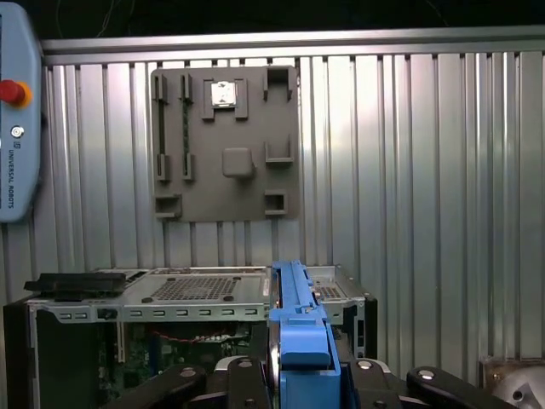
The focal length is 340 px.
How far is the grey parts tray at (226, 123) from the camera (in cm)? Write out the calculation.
Real size ~ 21.6 cm
Opposite edges: (223, 68), (227, 221)
Size in the image = sqrt((227 - 223)**2 + (221 - 68)**2) = 153 px
Distance = focal length * real size / size in the image = 340 * 21.6 / 153 = 48.0 cm
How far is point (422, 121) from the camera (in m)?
0.486
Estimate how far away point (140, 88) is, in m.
0.483
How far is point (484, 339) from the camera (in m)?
0.496
